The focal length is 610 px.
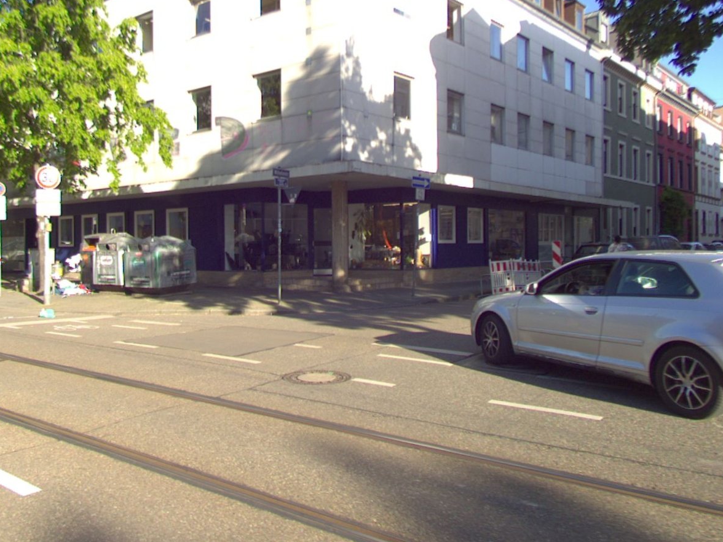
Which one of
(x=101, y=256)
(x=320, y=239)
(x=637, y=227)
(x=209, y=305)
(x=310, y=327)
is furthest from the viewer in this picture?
(x=637, y=227)

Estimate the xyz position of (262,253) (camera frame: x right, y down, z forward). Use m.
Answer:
(-3.42, -0.57, 20.77)

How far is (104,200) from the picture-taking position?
68.7 feet

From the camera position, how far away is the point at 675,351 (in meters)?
5.78

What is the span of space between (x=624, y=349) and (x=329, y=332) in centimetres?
529

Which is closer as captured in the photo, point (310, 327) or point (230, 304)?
point (310, 327)

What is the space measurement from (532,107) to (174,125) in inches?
605

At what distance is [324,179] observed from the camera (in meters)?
16.7

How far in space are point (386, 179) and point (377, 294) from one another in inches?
130

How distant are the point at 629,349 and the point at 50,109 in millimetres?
15307

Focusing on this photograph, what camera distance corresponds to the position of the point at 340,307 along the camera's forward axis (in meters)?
15.5

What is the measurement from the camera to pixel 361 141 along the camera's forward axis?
18131 mm

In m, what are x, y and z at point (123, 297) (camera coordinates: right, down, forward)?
(-6.82, 0.75, 17.00)

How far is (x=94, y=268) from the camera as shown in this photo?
17.4 meters

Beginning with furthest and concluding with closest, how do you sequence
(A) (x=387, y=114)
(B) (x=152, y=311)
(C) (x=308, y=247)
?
(C) (x=308, y=247)
(A) (x=387, y=114)
(B) (x=152, y=311)

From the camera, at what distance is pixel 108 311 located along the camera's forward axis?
1420 cm

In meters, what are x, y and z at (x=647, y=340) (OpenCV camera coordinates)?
(2.57, 0.61, 6.01)

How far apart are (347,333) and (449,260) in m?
12.3

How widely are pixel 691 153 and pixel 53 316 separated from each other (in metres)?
48.9

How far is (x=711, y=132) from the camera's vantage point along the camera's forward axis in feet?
180

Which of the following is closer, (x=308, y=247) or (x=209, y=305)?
(x=209, y=305)

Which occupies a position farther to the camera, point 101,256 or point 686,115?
point 686,115

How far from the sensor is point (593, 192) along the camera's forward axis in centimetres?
3297
